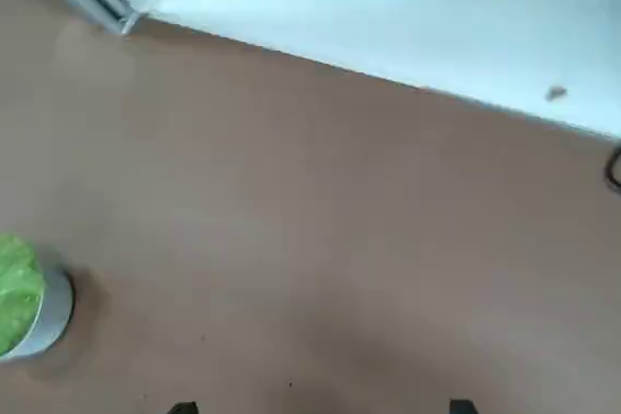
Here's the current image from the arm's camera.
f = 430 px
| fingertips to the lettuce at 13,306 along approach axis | 272mm. |
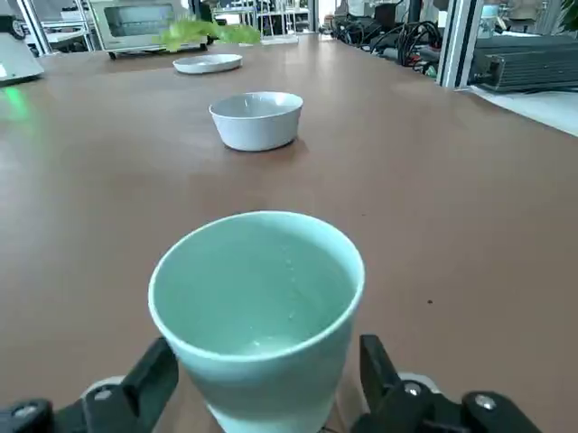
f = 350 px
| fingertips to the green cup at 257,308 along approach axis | 18mm. |
